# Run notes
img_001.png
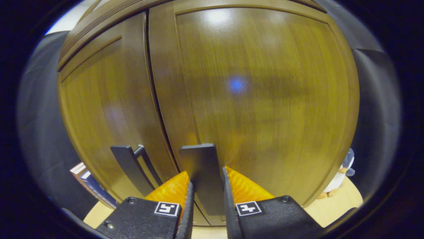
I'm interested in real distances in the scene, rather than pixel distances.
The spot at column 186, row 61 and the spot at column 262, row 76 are 7.0 centimeters apart.
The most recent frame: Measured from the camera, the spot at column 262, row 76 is 10.4 centimeters away.
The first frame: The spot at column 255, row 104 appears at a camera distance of 11.6 centimeters.
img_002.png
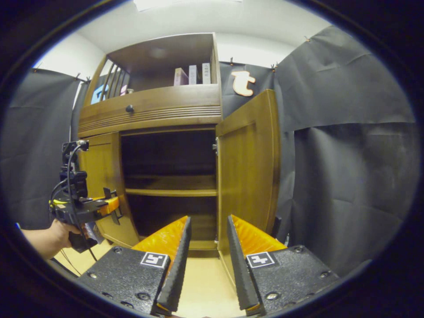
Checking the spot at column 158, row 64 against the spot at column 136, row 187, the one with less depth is the spot at column 136, row 187.
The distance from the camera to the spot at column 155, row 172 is 72.4 centimeters.
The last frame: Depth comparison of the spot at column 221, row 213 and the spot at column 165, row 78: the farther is the spot at column 165, row 78.
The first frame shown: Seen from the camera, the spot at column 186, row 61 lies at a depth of 10.3 centimeters.
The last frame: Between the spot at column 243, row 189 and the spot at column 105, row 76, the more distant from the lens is the spot at column 105, row 76.
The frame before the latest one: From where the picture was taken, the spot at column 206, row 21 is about 8.4 centimeters away.
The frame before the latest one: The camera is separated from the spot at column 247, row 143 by 13.2 centimeters.
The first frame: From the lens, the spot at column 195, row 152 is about 10.8 centimeters away.
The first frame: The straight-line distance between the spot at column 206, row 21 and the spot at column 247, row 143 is 14.2 centimeters.
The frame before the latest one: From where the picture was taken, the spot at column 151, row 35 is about 9.1 centimeters away.
